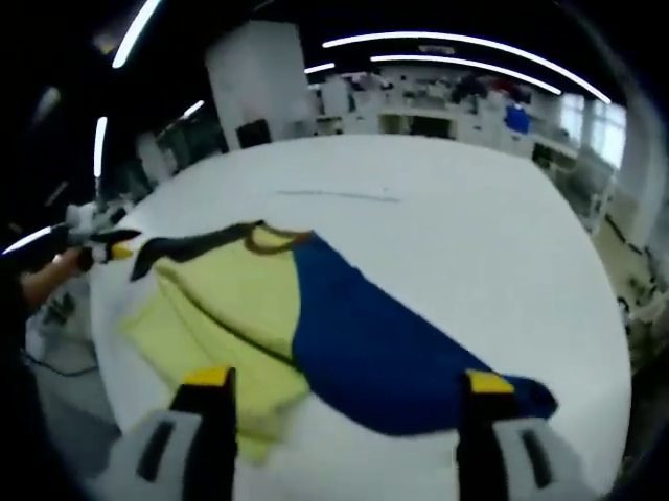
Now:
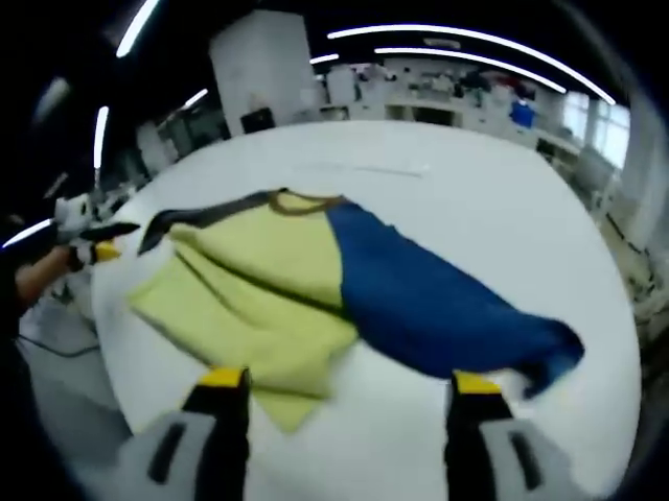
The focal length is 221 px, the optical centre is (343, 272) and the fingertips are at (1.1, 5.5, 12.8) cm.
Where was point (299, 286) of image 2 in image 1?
[258, 335]
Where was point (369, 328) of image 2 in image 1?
[318, 382]
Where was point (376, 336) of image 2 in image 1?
[325, 390]
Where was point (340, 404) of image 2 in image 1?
[290, 455]
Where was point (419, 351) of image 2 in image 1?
[366, 407]
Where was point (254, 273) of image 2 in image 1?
[223, 318]
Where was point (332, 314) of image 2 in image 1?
[288, 365]
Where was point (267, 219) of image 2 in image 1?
[241, 257]
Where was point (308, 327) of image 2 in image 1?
[265, 376]
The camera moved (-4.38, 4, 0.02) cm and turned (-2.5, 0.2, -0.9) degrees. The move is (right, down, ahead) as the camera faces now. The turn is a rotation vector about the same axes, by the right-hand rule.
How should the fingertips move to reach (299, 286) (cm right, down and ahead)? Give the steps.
In image 1: (258, 335)
Lens distortion: too large to triangulate
Depth: about 20.0 cm
Right of the camera = (x - centre x) * depth / focal length = (299 - 343) * 20.0 / 221 = -4.0 cm
Down from the camera = (y - centre y) * depth / focal length = (286 - 272) * 20.0 / 221 = 1.3 cm
From the fingertips = (right, down, depth) - fingertips = (-4.0, 1.3, 20.0) - (1.1, 5.5, 12.8) = (-5.1, -4.2, 7.2) cm
Between the fingers? no
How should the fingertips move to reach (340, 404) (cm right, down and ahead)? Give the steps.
In image 1: (290, 455)
Lens distortion: too large to triangulate
Depth: about 13.8 cm
Right of the camera: about -0.2 cm
Down from the camera: about 9.5 cm
From the fingertips = (right, down, depth) - fingertips = (-0.2, 9.5, 13.8) - (1.1, 5.5, 12.8) = (-1.3, 4.0, 1.0) cm
Between the fingers? no
